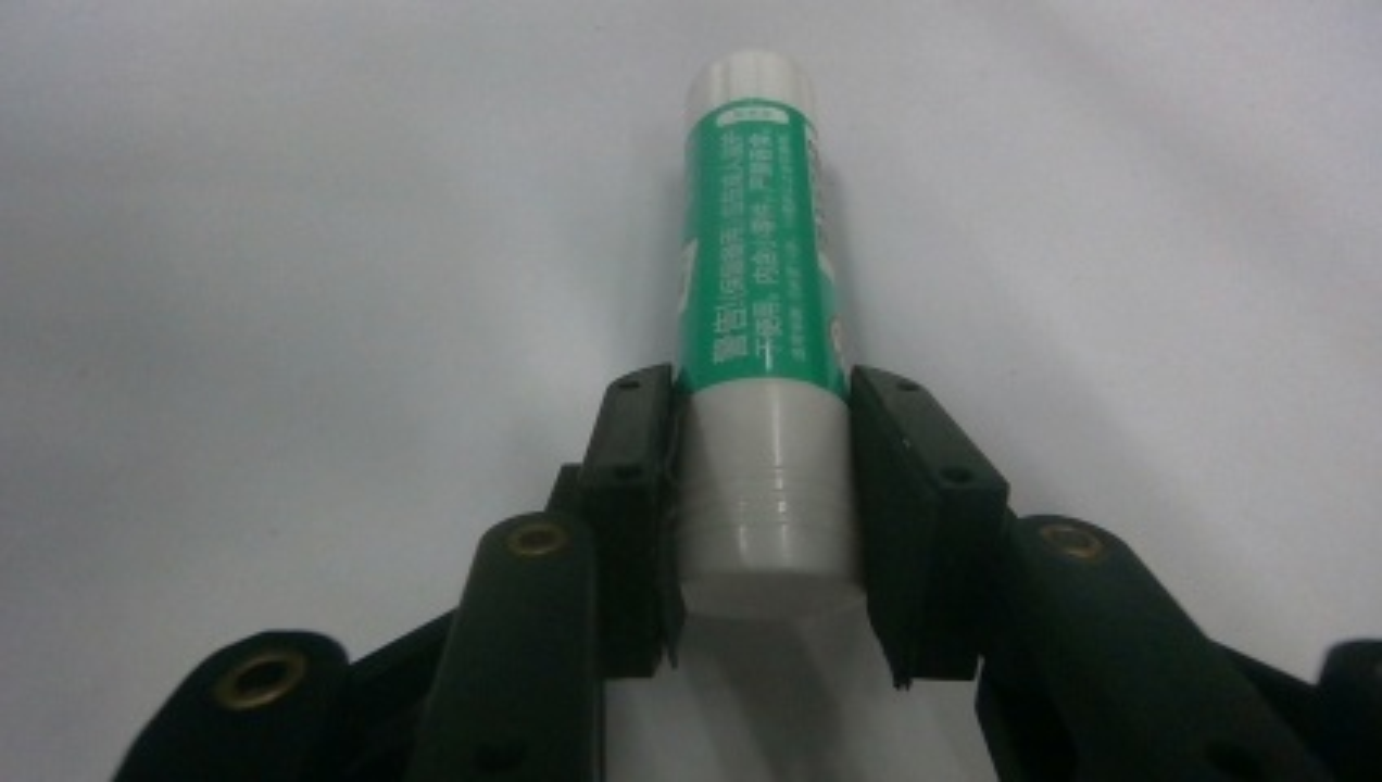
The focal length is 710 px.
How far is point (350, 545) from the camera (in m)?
0.113
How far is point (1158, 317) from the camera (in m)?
0.134
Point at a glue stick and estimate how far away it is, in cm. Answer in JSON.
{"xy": [764, 516], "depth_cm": 7.4}
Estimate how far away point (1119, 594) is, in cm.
6.0
